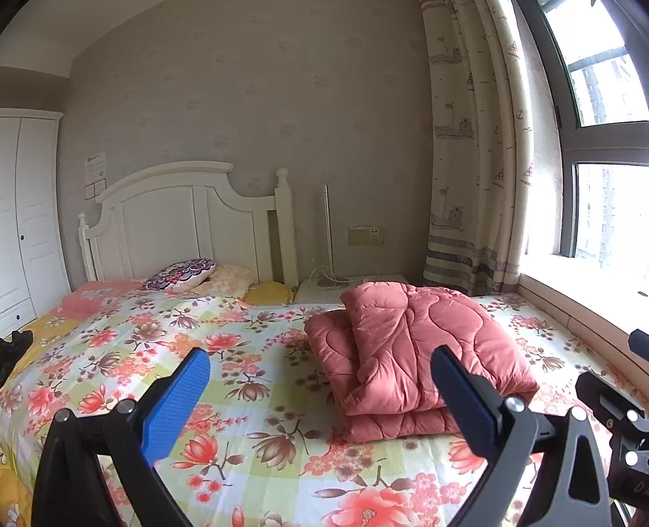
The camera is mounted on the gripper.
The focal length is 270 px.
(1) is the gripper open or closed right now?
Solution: it's open
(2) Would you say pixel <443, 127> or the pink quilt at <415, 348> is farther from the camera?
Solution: Pixel <443, 127>.
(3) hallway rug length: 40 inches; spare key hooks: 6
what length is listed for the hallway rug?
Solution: 40 inches
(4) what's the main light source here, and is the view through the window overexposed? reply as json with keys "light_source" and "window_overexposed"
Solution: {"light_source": "daylight", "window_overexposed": true}
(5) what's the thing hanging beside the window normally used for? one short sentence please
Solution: the curtain is used to block light and give privacy.
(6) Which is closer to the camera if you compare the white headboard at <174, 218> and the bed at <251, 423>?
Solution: The bed.
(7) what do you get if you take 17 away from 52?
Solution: 35
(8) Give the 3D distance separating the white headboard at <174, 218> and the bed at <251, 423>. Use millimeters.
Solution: 1308 mm.
